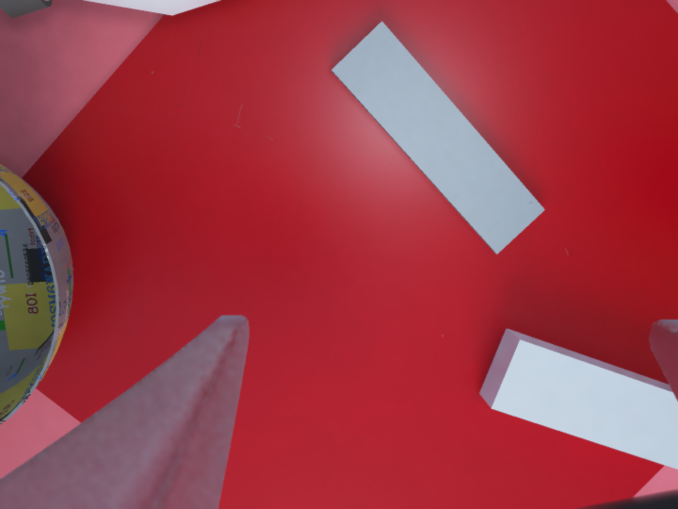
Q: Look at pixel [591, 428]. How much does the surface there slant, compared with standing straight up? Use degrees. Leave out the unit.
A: 90
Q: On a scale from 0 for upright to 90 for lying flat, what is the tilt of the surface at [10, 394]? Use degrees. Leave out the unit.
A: 11
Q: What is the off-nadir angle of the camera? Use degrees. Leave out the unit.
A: 11
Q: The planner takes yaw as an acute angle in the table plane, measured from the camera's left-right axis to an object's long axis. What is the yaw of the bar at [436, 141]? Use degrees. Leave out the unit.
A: 47
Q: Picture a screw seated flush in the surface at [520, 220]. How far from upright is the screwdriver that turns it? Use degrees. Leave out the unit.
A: 0
